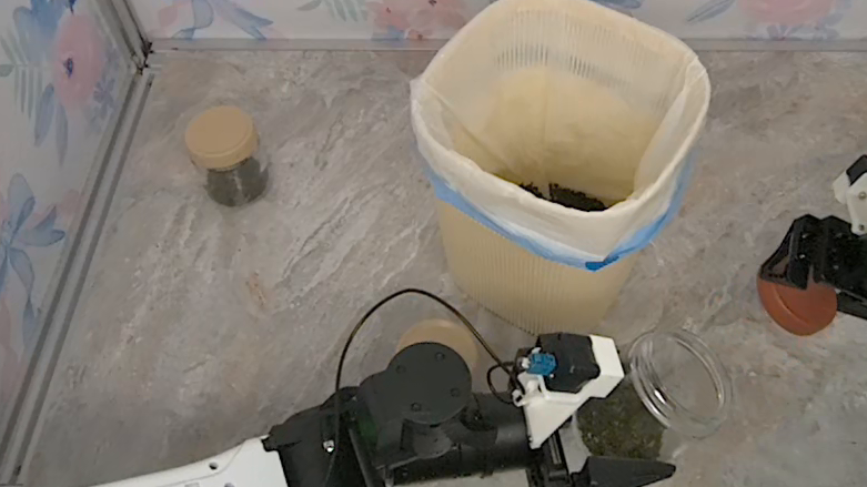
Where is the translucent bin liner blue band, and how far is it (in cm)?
(562, 137), 99.7 cm
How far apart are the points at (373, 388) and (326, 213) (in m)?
0.540
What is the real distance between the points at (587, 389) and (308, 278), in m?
0.520
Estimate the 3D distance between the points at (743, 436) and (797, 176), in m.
0.364
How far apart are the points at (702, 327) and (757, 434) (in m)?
0.129
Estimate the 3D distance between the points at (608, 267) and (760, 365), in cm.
30.9
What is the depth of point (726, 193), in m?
1.075
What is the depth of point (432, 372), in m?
0.542
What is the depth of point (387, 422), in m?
0.517
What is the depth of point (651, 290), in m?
0.985
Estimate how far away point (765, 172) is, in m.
1.101
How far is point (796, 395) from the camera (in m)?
0.904
